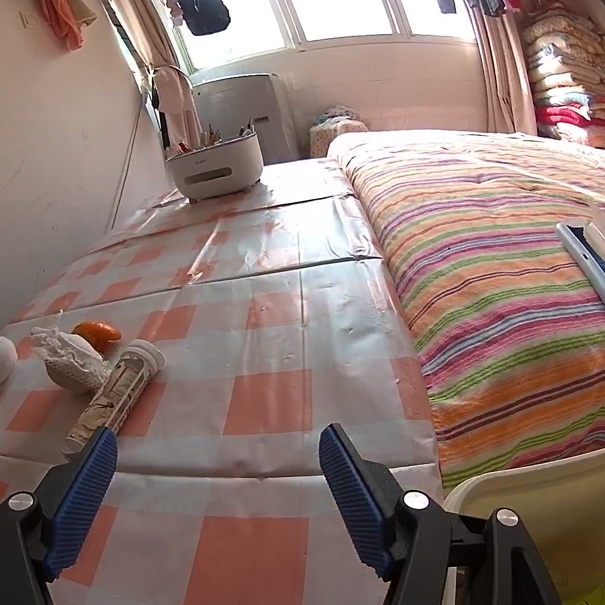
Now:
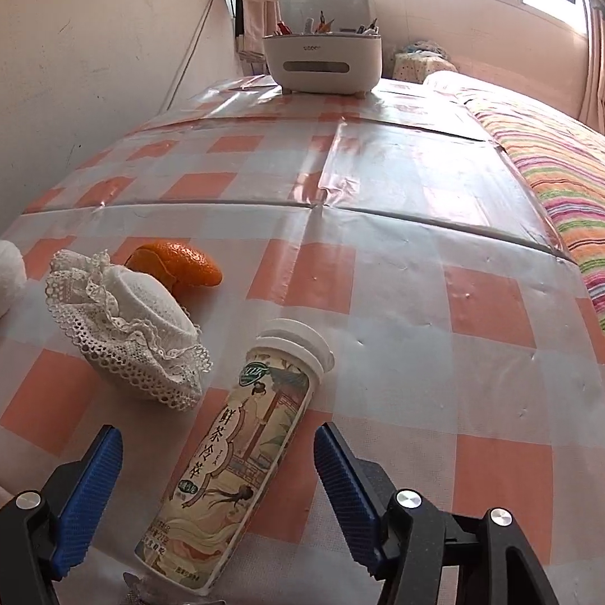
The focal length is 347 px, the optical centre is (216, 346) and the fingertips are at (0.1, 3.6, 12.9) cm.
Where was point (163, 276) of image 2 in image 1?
[87, 337]
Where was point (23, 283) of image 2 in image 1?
[16, 361]
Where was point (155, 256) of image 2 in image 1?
[83, 328]
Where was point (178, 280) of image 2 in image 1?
[98, 339]
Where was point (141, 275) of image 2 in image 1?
[75, 335]
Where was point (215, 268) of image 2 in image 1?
[116, 331]
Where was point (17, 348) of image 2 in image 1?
[15, 394]
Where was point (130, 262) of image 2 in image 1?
[72, 334]
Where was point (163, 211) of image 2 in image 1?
[96, 309]
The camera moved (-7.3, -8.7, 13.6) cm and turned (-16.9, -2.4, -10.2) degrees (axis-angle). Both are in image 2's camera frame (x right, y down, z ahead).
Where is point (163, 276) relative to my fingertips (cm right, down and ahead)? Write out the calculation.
In image 1: (87, 337)
Lens distortion: small
Corrected for the turn = (87, 337) rotated by (16.9, 2.4, 10.2) degrees = (109, 209)
Disparity in y = 209 - 276 = -67 px
Pixels from centre = 209 - 346 = -137 px
Depth = (focal length * move down - pixels from centre * move ahead) / disparity = (347 * (-8.7) - (-137) * 13.6) / (-67) = (-3018.9 - (-1863.2)) / (-67) = -1155.7 / (-67) = 17.2 cm
Right of the camera = (x - centre x) * depth / focal length = (163 - 216) * 17.2 / 347 = -2.6 cm
Down from the camera = (y - centre y) * depth / focal length = (276 - 346) * 17.2 / 347 = -3.5 cm
From the fingertips = (right, down, depth) - fingertips = (-2.6, -3.5, 17.2) - (0.1, 3.6, 12.9) = (-2.7, -7.1, 4.3) cm
Between the fingers? no
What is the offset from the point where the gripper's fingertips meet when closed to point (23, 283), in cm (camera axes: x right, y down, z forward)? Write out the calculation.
In image 1: (16, 361)
Lens distortion: large, but it has little effect on this depth
Corrected for the turn = (16, 361) rotated by (16.9, 2.4, 10.2) degrees = (36, 222)
Disparity in y = 222 - 283 = -61 px
Pixels from centre = 222 - 346 = -124 px
Depth = (focal length * move down - pixels from centre * move ahead) / disparity = (347 * (-8.7) - (-124) * 13.6) / (-61) = (-3018.9 - (-1686.4)) / (-61) = -1332.5 / (-61) = 21.8 cm
Right of the camera: about -13.9 cm
Down from the camera: about -4.5 cm
From the fingertips = (right, down, depth) - fingertips = (-13.9, -4.5, 21.8) - (0.1, 3.6, 12.9) = (-14.0, -8.1, 8.9) cm
Between the fingers? no
